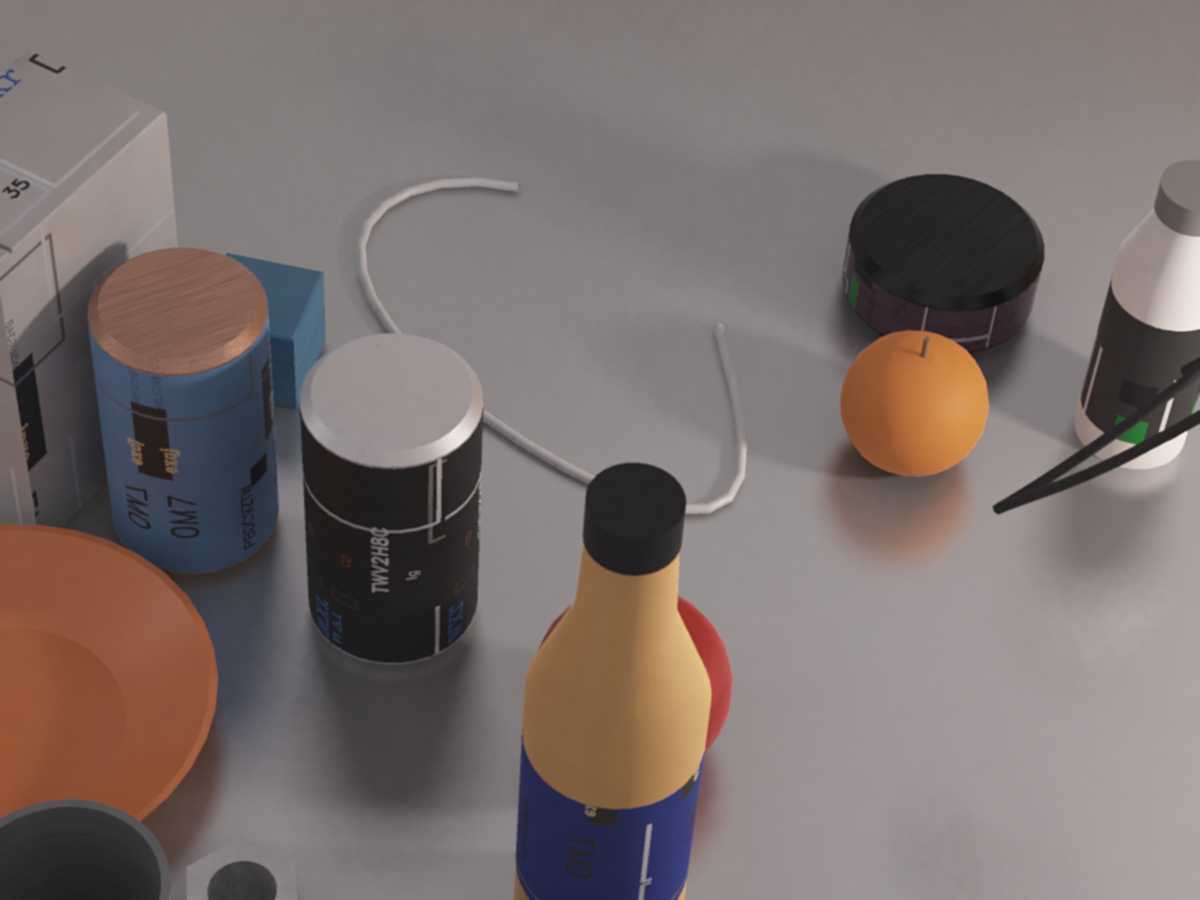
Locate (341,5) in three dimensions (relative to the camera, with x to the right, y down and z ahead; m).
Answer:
(-0.125, -0.215, 1.312)

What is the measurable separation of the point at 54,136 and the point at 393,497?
0.619 ft

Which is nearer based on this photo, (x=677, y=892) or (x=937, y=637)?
(x=677, y=892)

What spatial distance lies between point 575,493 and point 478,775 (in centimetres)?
14.6

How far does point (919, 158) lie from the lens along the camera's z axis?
125.9cm

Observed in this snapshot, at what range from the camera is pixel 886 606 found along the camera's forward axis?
107.8 cm

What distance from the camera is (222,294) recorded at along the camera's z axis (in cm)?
100.4

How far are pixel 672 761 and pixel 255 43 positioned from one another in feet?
1.814

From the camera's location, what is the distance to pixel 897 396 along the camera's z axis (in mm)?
1087

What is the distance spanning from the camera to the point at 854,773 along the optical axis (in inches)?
40.27

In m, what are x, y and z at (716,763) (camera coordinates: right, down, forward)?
(0.044, 0.118, 1.023)

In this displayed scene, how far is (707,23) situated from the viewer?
4.321ft

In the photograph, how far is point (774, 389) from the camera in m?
1.155

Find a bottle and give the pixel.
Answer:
[615, 710]

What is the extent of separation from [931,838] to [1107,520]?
0.180 meters

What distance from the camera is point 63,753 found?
1005 millimetres

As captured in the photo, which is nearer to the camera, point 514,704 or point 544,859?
point 544,859

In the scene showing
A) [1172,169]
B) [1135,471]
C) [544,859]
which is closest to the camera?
[544,859]
